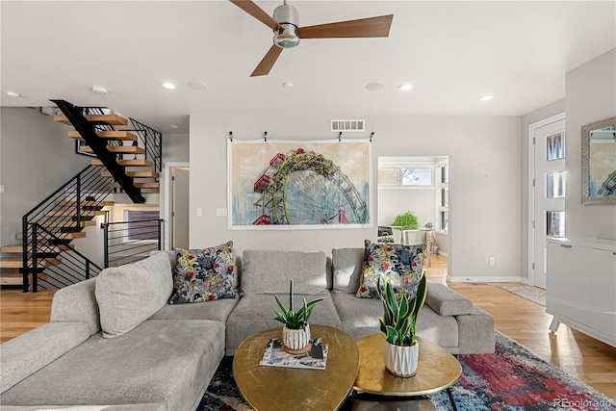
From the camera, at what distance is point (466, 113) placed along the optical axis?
15.3 feet

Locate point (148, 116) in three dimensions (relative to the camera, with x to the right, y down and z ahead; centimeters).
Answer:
(-255, -142, 489)

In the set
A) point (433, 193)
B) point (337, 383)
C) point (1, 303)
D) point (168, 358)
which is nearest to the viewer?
point (337, 383)

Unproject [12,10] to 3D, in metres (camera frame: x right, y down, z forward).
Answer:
(-2.13, -1.41, 2.21)

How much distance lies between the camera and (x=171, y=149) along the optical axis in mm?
6156

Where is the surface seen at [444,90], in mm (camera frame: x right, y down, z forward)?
(1668, -1403, 3750)

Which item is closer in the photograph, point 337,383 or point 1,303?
point 337,383

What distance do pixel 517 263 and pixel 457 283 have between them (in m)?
1.03

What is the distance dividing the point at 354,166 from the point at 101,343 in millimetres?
3777

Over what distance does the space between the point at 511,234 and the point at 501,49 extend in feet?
10.3

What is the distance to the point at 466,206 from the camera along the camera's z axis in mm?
4820

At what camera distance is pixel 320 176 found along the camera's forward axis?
15.4ft

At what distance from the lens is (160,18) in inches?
91.4

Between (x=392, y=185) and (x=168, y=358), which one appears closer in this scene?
(x=168, y=358)

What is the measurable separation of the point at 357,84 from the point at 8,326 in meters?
4.51

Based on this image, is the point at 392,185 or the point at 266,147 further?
the point at 392,185

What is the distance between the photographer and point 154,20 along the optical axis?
234 centimetres

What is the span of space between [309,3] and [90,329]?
2.56 m

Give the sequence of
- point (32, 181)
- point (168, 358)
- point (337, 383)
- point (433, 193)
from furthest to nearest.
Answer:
point (433, 193)
point (32, 181)
point (168, 358)
point (337, 383)

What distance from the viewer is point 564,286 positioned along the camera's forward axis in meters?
2.78

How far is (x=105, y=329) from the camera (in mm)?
1824

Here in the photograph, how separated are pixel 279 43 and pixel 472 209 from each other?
410 centimetres

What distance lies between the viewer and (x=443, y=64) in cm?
306
